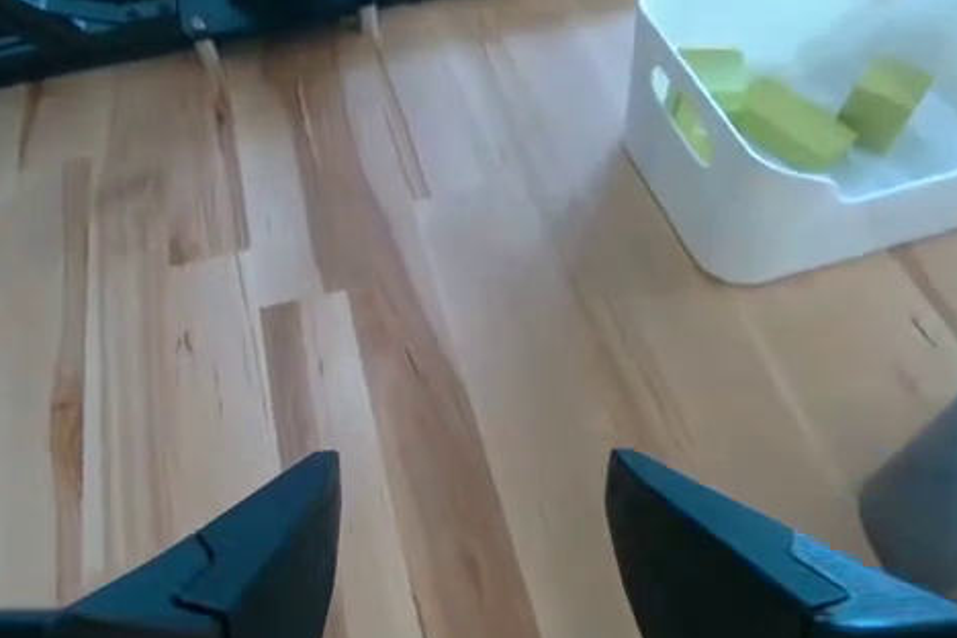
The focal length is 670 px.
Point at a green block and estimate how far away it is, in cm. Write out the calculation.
Pixel: (892, 86)
Opposite edges: (857, 142), (906, 64)
Apparent size = sqrt((906 - 857)**2 + (142 - 64)**2) = 92 px
Real size ~ 4.8 cm
Depth = focal length * real size / apparent size = 670 * 4.8 / 92 = 35.0 cm
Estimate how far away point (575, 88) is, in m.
0.403
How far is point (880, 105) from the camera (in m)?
0.349
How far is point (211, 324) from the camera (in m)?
0.332
